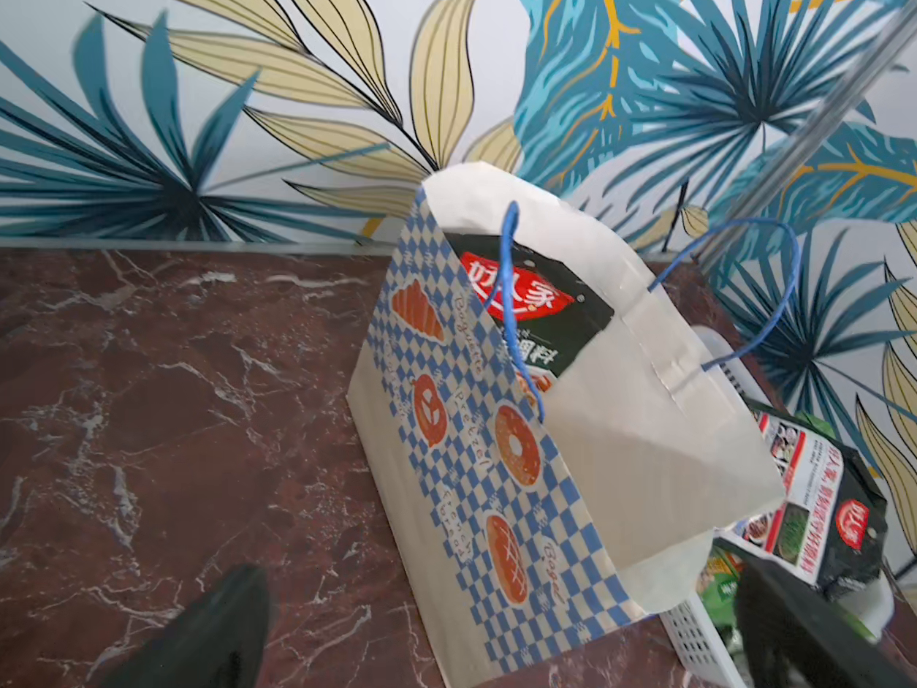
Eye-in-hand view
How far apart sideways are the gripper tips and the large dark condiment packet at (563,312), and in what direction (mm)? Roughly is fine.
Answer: 54 mm to the right
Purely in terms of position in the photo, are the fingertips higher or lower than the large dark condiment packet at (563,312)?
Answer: lower
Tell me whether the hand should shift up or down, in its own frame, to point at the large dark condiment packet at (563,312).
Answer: down
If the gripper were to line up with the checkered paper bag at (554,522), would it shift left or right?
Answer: right
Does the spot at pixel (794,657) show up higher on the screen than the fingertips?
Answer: no
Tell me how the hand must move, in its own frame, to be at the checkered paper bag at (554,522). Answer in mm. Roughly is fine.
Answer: 29 mm to the right, 133 mm down, 127 mm forward
